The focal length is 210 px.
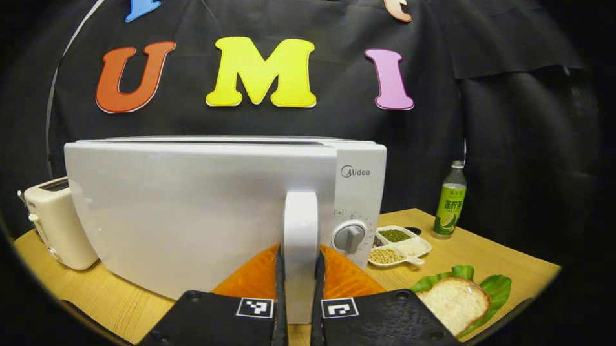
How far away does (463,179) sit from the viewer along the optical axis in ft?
1.163

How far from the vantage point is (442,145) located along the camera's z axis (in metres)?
0.714

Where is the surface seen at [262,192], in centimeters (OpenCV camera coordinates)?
(-2.9, 1.4, 13.0)

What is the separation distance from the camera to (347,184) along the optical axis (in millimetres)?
183

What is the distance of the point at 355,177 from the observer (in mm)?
184

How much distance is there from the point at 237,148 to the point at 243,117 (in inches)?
19.83

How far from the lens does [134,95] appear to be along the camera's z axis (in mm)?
441

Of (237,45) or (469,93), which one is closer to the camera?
(237,45)

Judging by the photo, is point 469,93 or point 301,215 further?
point 469,93

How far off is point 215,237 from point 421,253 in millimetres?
362

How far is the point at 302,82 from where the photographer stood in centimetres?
59.2

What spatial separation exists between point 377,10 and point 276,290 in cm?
104.3

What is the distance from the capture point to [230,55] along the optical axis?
529 mm

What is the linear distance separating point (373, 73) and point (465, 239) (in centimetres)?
64.7

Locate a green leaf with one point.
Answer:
(495, 289)

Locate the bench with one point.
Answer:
(104,302)

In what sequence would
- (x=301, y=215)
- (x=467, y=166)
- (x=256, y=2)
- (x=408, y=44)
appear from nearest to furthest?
(x=301, y=215), (x=256, y=2), (x=408, y=44), (x=467, y=166)

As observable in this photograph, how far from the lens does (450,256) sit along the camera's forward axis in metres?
0.309

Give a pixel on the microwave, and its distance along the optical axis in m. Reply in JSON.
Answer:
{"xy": [201, 205], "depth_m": 0.125}

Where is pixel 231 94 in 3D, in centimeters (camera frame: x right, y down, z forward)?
(-23.3, -26.6, 55.2)
